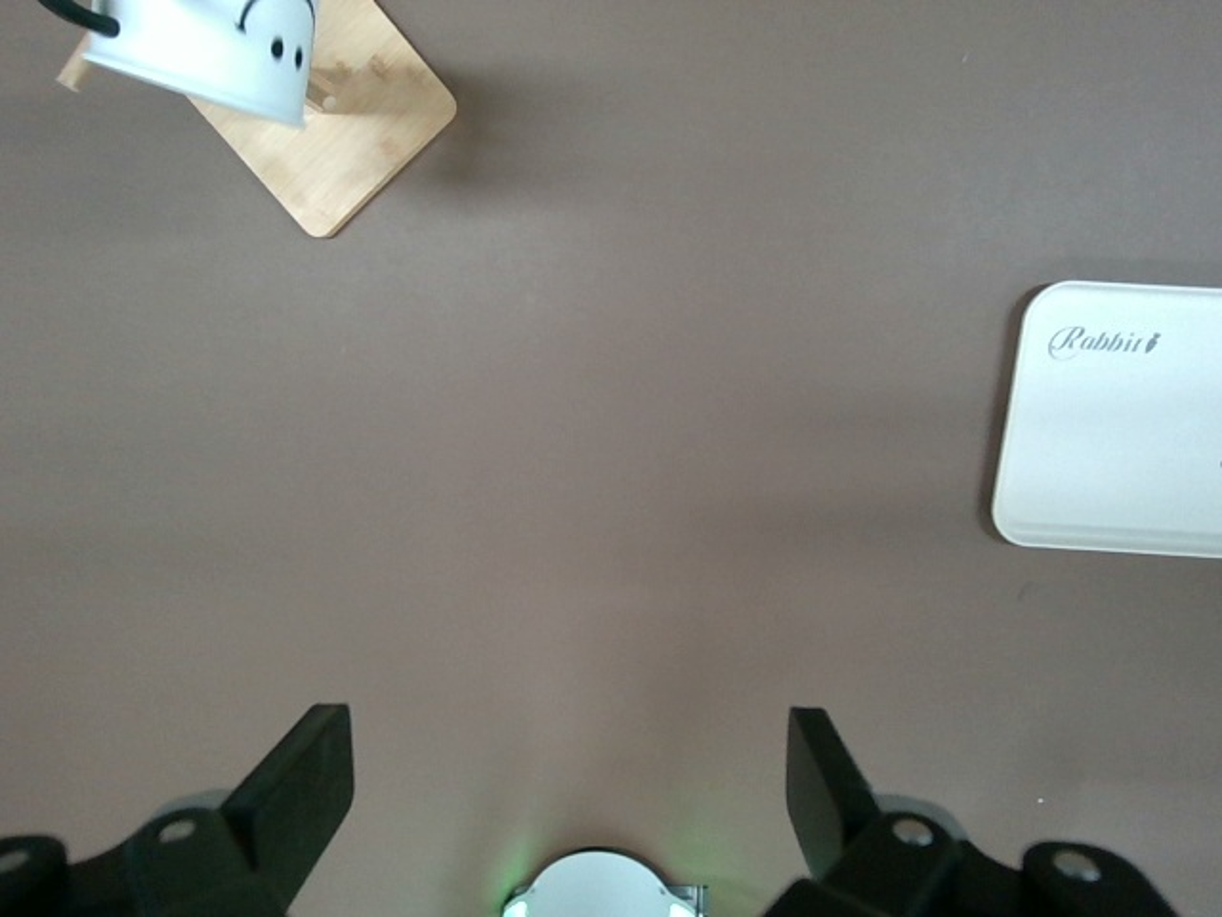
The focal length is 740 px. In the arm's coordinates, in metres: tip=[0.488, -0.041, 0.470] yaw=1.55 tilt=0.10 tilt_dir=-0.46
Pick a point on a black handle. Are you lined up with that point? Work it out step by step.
Black handle: at (107, 29)
Where the gripper would land: (628, 441)
Gap right in the picture ≈ -0.208 m
Gap up in the picture ≈ 0.221 m
Picture right, in the arm's axes = (cos(yaw), sin(yaw)) = (cos(1.55), sin(1.55)) = (0.021, 1.000)
Picture up, in the arm's axes = (-sin(yaw), cos(yaw)) = (-1.000, 0.021)
Move = gap right · picture right + gap up · picture up = -0.208 · (0.021, 1.000) + 0.221 · (-1.000, 0.021) = (-0.225, -0.203) m
Goal = tip + move = (0.488, -0.041) + (-0.225, -0.203) = (0.263, -0.244) m
Distance to move = √((-0.225)² + (-0.203)²) = 0.303 m
Lined up (within 0.02 m)? 0.303 ≥ 0.02, so no
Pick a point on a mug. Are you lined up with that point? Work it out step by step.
Mug: at (226, 52)
Where the gripper would land: (628, 441)
Gap right in the picture ≈ -0.168 m
Gap up in the picture ≈ 0.218 m
Picture right, in the arm's axes = (cos(yaw), sin(yaw)) = (cos(1.55), sin(1.55)) = (0.021, 1.000)
Picture up, in the arm's axes = (-sin(yaw), cos(yaw)) = (-1.000, 0.021)
Move = gap right · picture right + gap up · picture up = -0.168 · (0.021, 1.000) + 0.218 · (-1.000, 0.021) = (-0.222, -0.163) m
Goal = tip + move = (0.488, -0.041) + (-0.222, -0.163) = (0.266, -0.204) m
Distance to move = √((-0.222)² + (-0.163)²) = 0.275 m
Lined up (within 0.02 m)? 0.275 ≥ 0.02, so no
